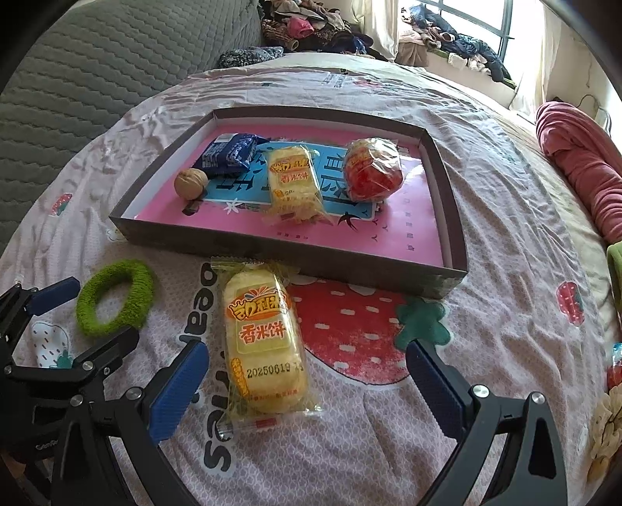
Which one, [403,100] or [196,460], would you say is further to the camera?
[403,100]

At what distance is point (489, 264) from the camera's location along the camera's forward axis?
16.8 cm

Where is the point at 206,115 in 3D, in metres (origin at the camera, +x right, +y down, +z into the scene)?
(-0.146, -0.225, 0.265)

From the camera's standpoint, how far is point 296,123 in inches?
10.99

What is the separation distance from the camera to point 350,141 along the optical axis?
0.261 m

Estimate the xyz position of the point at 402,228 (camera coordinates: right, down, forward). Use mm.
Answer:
(78, -36, 185)

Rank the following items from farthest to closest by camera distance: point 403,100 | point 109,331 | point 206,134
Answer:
1. point 403,100
2. point 206,134
3. point 109,331

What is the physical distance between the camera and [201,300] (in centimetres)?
15.7

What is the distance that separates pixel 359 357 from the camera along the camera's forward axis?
0.133 meters

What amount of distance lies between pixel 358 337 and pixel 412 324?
0.038 m

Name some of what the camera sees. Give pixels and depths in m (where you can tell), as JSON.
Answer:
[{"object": "yellow rice-cracker packet", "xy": [262, 339], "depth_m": 0.114}, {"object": "green ring", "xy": [115, 298]}]

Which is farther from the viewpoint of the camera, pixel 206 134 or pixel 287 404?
pixel 206 134

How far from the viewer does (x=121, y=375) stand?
0.115 metres

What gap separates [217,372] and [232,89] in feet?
1.818

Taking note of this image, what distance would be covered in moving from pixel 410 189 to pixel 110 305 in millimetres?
294

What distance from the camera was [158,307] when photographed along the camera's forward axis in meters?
0.150

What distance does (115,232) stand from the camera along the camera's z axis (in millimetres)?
192

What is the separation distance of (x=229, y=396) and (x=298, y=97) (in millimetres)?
445
